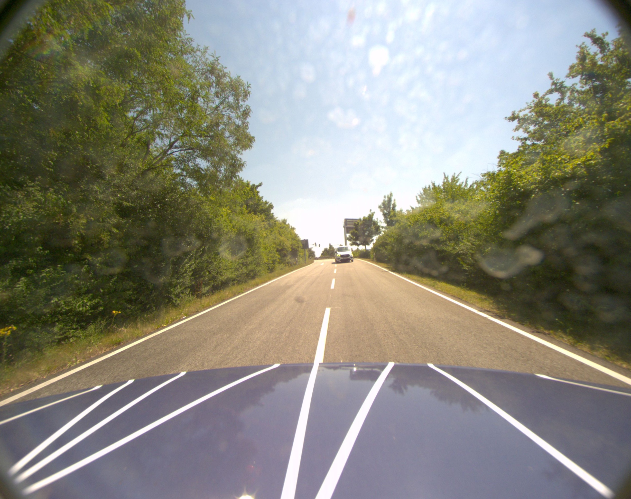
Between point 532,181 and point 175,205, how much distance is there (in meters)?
9.57

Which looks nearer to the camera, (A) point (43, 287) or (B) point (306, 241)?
(A) point (43, 287)

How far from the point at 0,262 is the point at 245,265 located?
8.21m

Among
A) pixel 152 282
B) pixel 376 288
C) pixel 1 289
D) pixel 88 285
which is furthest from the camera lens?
pixel 376 288

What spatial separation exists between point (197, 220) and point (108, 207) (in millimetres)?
2871

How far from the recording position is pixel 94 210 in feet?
16.9

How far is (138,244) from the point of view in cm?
669

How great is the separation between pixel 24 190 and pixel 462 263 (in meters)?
13.5

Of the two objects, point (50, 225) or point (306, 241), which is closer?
point (50, 225)

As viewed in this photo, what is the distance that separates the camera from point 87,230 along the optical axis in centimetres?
515

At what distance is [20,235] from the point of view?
397 cm

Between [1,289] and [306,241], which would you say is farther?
[306,241]

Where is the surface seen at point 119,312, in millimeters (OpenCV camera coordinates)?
(-4875, 1490, 5490)

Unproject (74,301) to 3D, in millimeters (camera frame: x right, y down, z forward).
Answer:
(-5111, 1037, 4679)

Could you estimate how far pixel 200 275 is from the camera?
8.58 metres

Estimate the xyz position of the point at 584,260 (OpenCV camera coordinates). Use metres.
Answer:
(6.29, 0.19, 5.19)

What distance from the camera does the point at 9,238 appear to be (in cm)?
389

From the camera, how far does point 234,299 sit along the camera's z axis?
8449mm

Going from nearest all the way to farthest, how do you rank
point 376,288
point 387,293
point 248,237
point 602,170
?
point 602,170 < point 387,293 < point 376,288 < point 248,237

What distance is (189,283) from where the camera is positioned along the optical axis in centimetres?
796

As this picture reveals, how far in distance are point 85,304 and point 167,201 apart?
362 centimetres

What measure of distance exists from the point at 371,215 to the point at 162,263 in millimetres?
34161

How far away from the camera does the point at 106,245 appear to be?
18.5ft
